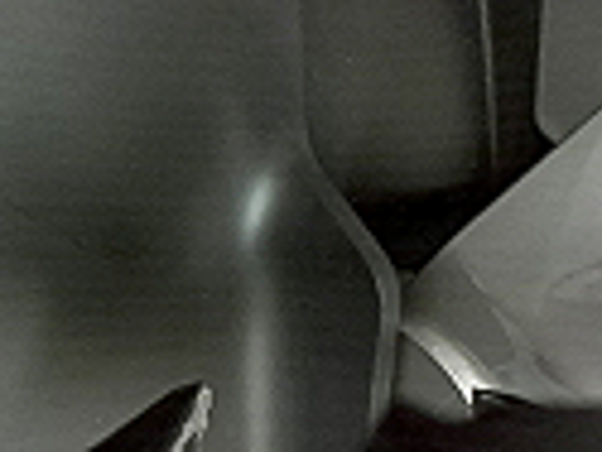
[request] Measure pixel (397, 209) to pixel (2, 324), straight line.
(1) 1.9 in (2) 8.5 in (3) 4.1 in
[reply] 2
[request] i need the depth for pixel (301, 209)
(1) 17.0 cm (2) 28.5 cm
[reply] 1
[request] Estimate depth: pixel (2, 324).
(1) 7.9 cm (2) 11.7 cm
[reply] 2
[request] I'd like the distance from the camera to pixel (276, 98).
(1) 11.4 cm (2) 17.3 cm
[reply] 2
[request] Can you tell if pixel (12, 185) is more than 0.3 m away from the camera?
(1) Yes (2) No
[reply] 2
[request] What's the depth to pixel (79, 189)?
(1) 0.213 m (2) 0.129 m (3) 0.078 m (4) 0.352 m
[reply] 2
